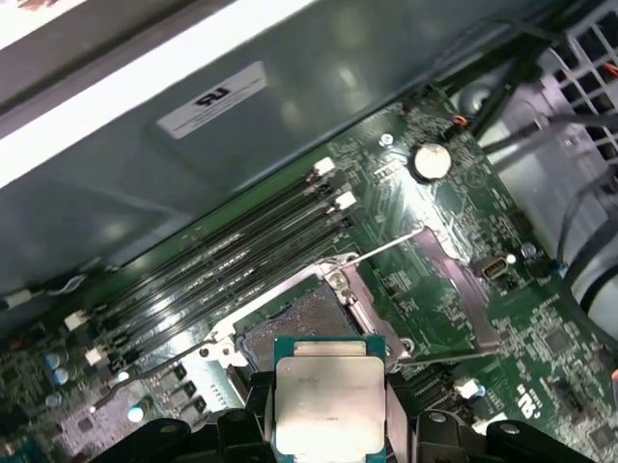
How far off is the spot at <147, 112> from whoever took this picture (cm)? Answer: I'd estimate 8.5 cm.
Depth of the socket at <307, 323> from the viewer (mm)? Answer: Roughly 205 mm.
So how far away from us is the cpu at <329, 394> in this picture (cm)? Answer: That's 14.9 cm.
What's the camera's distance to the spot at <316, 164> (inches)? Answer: I'd say 7.6 in.
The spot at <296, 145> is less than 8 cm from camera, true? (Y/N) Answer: N
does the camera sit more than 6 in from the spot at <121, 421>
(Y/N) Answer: Y
